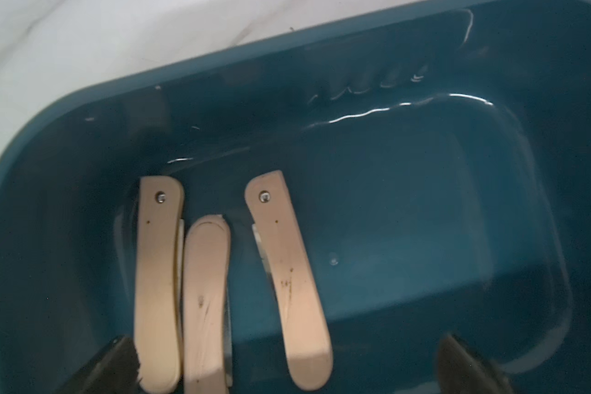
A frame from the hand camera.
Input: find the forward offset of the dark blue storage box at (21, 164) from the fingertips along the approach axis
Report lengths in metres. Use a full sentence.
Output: The axial distance from the jaws to the dark blue storage box at (21, 164) is 0.034 m.
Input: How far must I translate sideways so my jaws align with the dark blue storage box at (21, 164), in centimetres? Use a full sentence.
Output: The side offset from the fingertips to the dark blue storage box at (21, 164) works out to 8.8 cm to the left.
